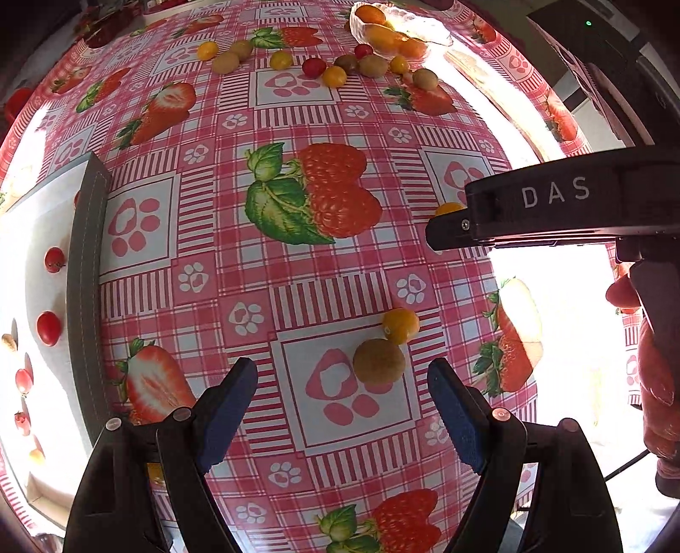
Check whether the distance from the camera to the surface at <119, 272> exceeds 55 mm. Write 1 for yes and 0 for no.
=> 1
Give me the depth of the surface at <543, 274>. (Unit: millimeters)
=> 181 mm
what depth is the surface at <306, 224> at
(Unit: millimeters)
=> 151 mm
